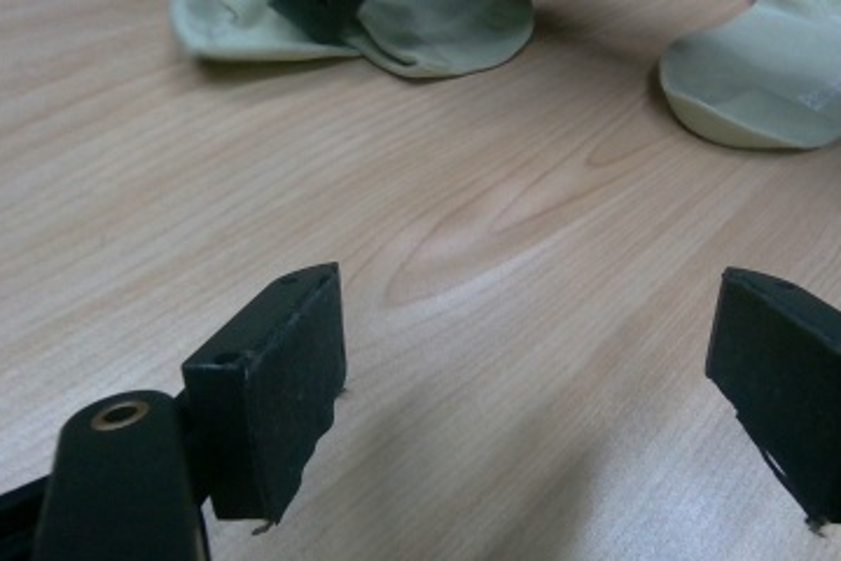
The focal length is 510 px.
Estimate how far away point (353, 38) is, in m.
0.191
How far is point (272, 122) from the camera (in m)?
0.167
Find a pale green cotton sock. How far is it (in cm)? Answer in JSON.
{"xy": [424, 38], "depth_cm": 19.5}
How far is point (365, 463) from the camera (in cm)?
11.2
